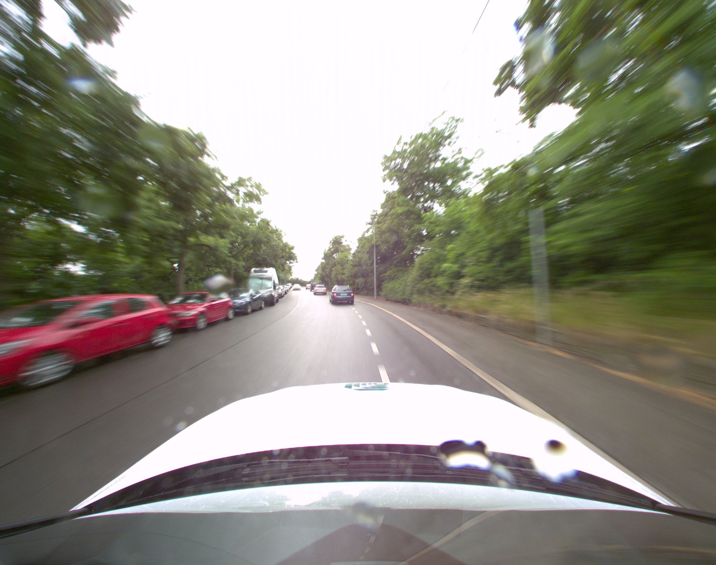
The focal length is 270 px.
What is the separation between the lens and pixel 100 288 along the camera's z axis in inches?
539

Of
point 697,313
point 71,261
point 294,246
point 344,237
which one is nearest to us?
point 697,313

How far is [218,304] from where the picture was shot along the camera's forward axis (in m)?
11.3

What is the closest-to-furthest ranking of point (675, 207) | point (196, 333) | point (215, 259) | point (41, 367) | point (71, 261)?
point (41, 367) → point (675, 207) → point (196, 333) → point (71, 261) → point (215, 259)

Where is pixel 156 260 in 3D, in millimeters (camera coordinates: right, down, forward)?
(-10843, -1083, 14080)

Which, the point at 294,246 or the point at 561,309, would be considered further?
the point at 294,246

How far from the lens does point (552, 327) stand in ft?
19.1

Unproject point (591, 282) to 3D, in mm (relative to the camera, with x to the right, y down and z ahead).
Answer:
(5215, 28, 6123)

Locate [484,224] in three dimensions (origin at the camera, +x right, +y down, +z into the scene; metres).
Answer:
(5.04, -2.32, 11.13)

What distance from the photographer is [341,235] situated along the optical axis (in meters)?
52.7

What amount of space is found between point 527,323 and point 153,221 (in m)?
14.6

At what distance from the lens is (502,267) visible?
10.2m

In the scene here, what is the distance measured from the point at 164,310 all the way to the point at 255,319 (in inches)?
194

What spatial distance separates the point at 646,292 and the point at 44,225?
13.5 metres

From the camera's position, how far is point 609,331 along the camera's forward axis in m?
4.50

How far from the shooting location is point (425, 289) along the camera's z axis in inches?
582

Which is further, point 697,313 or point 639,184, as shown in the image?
point 639,184

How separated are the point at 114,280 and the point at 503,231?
18967 mm

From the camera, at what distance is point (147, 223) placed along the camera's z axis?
10585 millimetres

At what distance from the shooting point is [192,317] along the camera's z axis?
937 cm

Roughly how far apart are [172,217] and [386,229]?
16.8 m

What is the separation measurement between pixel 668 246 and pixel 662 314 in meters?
2.72

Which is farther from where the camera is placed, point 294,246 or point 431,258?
point 294,246
